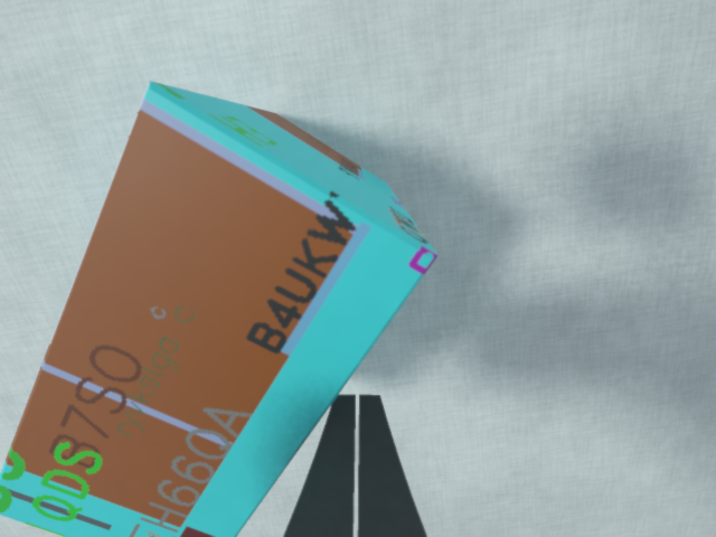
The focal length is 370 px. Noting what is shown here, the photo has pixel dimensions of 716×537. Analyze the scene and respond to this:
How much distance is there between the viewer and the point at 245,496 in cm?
7.4

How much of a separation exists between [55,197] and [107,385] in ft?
0.379

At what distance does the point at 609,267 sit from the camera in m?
0.156

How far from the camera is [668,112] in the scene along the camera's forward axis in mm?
135

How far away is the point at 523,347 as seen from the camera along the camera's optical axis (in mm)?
169

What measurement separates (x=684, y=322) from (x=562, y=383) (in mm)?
59

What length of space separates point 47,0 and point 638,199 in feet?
0.726

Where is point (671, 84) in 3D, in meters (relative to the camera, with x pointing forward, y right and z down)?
(0.132, 0.112, -0.066)

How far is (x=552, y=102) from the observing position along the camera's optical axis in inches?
5.25

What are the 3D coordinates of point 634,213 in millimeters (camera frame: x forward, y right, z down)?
(148, 111, -22)

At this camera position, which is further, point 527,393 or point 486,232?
point 527,393

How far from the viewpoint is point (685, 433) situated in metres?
0.189

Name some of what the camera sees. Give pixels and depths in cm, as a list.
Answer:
- box (206, 323): 6.1 cm

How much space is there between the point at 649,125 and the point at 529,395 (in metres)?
0.124

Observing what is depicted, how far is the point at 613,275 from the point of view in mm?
157

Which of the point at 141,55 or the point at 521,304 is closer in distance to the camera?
the point at 141,55

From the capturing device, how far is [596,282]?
158mm

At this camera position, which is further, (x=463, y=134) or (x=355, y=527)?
(x=355, y=527)
